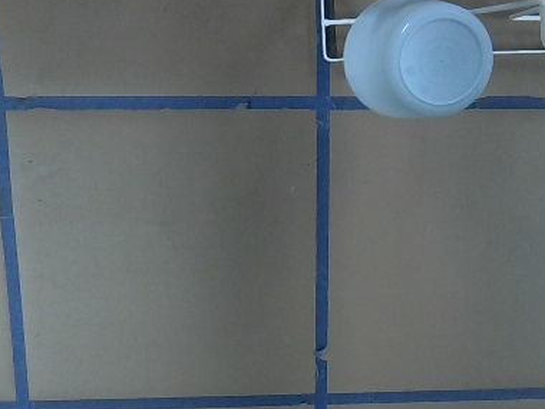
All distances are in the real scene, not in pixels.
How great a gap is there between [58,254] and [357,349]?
246 mm

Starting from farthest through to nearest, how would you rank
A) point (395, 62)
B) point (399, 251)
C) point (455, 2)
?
point (399, 251) → point (455, 2) → point (395, 62)

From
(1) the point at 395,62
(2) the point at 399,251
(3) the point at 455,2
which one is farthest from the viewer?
(2) the point at 399,251

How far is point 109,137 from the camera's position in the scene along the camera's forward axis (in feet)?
1.655

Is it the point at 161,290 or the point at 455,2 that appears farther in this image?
the point at 161,290

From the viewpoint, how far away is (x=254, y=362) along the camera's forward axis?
1.760 ft

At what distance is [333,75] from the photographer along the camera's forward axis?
0.494 m

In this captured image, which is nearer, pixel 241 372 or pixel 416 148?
pixel 416 148

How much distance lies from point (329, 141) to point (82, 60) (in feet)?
0.621

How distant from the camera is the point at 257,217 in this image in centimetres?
51.5

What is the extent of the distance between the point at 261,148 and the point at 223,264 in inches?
3.76

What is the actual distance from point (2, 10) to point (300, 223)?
10.39 inches

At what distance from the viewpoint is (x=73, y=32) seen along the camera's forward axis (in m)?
0.490

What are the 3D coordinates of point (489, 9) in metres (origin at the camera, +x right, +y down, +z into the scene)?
(0.158, -0.142, 0.479)

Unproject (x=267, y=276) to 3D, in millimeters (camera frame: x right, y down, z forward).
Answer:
(-4, 56, 523)

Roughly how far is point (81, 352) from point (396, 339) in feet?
0.823

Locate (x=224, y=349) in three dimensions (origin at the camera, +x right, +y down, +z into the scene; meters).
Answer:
(-0.038, 0.116, 0.534)

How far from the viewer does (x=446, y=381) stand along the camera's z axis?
1.766 feet

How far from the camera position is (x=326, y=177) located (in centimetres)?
50.8

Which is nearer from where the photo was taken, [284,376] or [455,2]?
[455,2]

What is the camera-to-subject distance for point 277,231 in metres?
0.517

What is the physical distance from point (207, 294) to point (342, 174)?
0.464 ft

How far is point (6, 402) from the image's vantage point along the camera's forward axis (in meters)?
0.544
